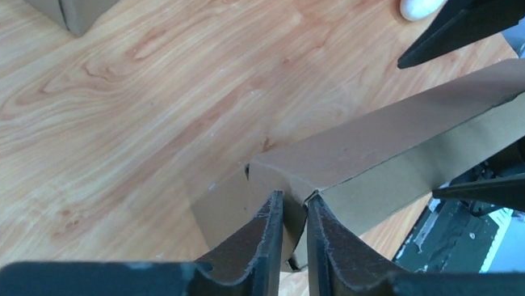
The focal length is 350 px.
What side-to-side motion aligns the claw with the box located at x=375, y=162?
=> Right by 3.9 cm
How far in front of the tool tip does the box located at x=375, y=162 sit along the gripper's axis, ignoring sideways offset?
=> 2.3 cm
